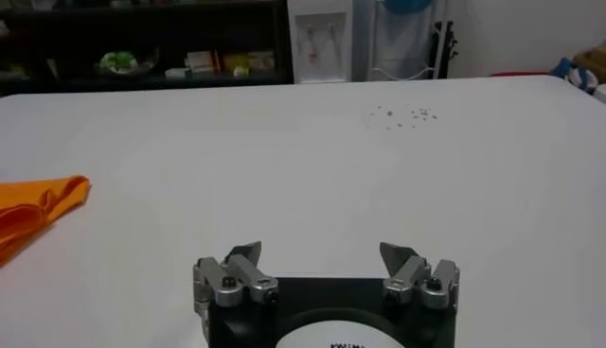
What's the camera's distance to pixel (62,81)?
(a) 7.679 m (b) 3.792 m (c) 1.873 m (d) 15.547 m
(c) 1.873 m
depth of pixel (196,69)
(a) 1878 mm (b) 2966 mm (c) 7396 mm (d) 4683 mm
(a) 1878 mm
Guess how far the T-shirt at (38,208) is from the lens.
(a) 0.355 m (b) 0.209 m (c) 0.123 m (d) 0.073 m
(a) 0.355 m
